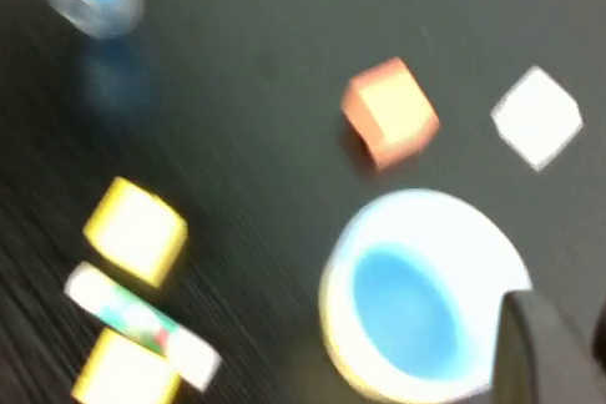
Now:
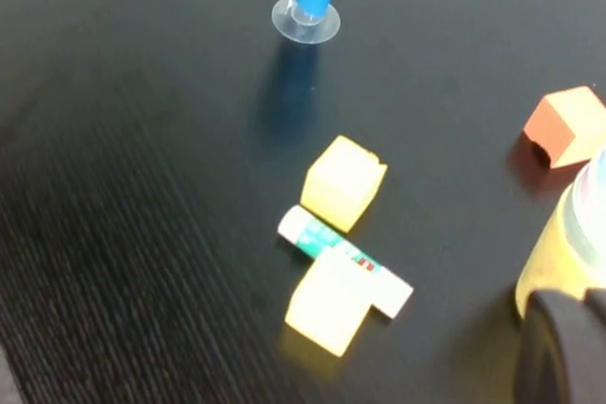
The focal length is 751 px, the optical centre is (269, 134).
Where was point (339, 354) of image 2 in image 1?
out of view
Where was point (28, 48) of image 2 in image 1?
out of view
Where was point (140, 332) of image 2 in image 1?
out of view
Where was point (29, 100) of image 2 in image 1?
out of view
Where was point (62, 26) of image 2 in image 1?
out of view
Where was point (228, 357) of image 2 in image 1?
out of view
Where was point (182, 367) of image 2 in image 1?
out of view
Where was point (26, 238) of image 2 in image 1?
out of view
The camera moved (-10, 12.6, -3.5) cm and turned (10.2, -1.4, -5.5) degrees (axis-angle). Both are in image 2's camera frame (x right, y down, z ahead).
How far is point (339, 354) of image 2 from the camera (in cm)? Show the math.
Match in image 1: out of view, so can't triangulate
Depth ≈ 38.8 cm
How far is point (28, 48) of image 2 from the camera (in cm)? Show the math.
Match in image 1: out of view, so can't triangulate
Depth ≈ 48.8 cm
